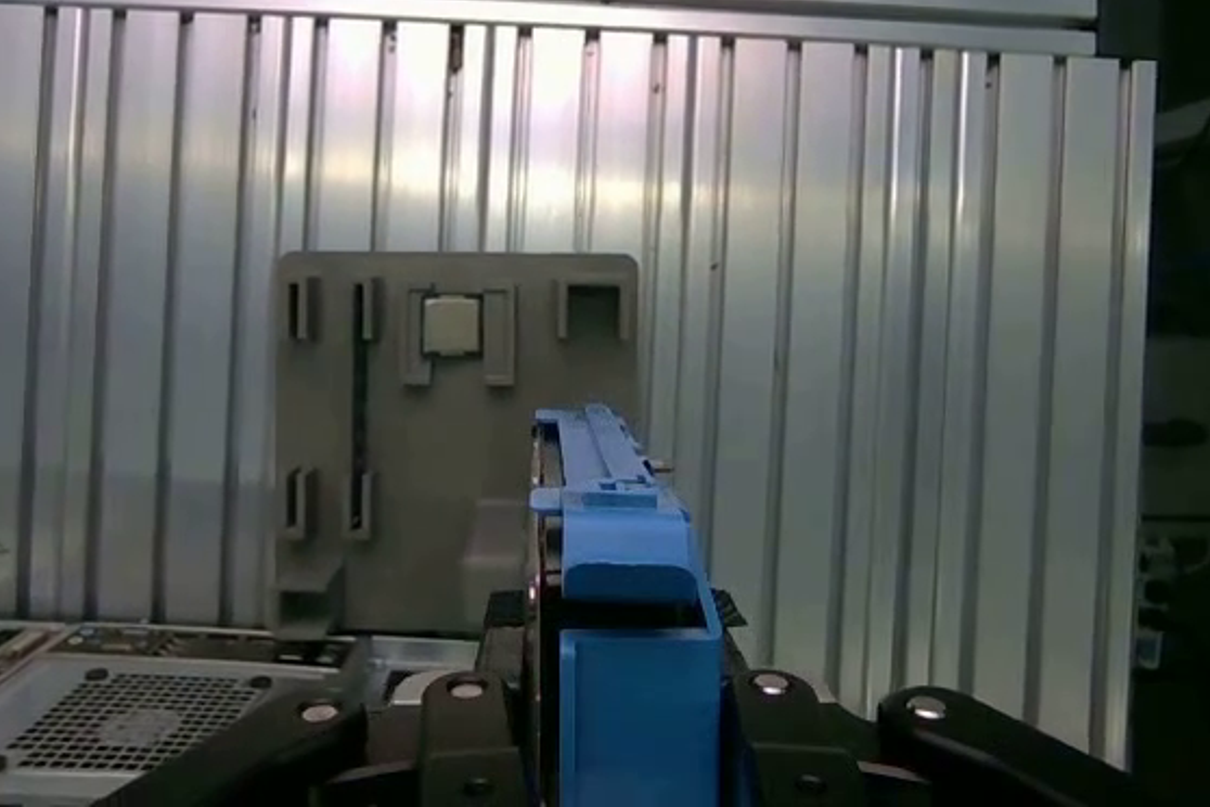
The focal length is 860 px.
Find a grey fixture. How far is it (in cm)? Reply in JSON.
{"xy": [454, 441], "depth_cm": 49.3}
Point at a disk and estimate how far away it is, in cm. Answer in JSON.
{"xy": [616, 615], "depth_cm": 12.4}
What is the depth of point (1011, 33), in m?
0.506
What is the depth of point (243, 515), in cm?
50.1
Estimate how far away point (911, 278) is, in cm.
50.7
